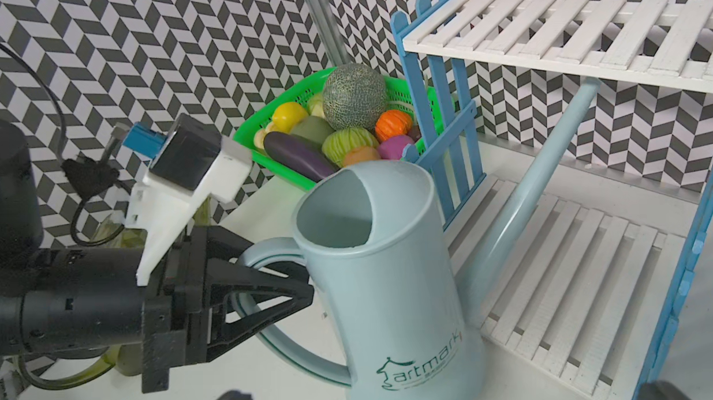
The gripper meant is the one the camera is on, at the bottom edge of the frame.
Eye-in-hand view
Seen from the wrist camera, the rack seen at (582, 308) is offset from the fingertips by 19.3 cm right.
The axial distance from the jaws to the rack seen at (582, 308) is 26.0 cm.
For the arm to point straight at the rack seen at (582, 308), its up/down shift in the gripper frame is 22.8 cm down.
